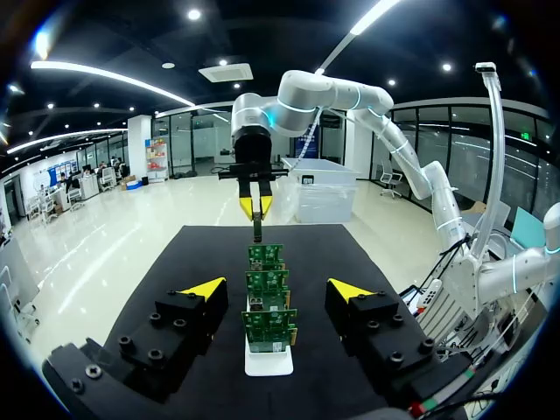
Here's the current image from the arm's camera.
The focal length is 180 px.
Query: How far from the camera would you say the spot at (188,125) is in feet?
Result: 16.2 feet.
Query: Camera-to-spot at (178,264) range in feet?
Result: 1.6 feet.
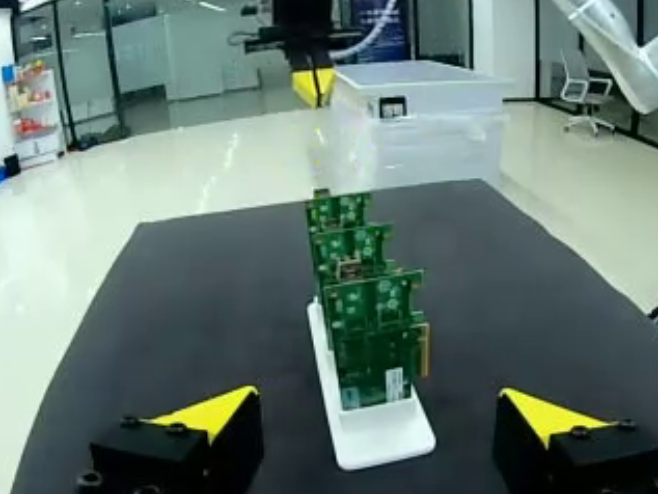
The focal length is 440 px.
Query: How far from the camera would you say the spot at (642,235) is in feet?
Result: 7.1 feet.
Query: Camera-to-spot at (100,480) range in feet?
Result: 0.2 feet.
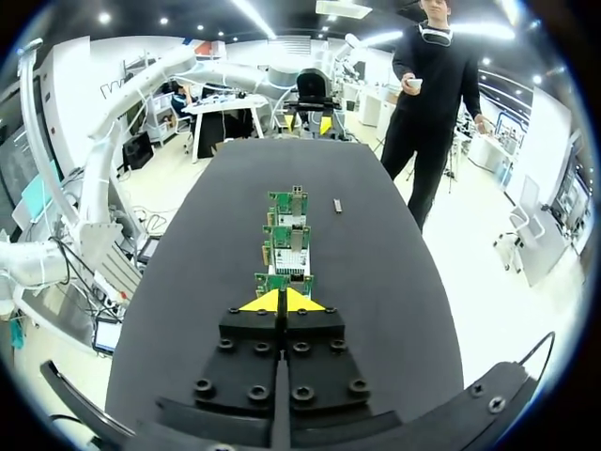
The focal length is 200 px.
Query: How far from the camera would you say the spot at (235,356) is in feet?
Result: 0.2 feet.
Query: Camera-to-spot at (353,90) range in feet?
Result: 14.0 feet.
